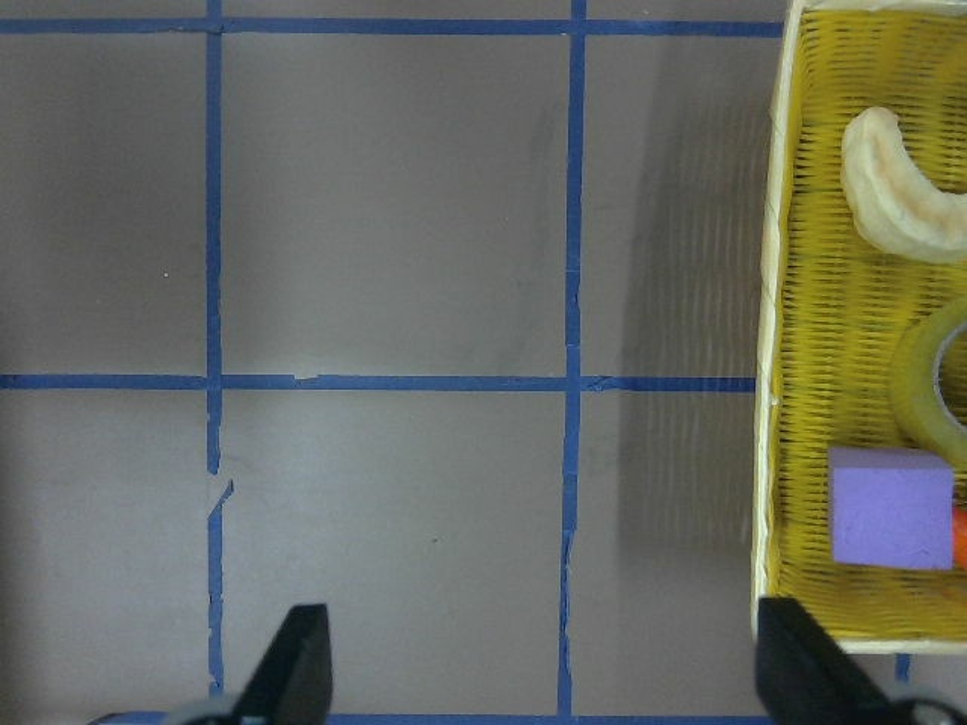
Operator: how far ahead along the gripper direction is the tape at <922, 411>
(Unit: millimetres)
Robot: About 263 millimetres along the axis.
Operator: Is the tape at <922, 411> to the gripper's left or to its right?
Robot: The answer is right.
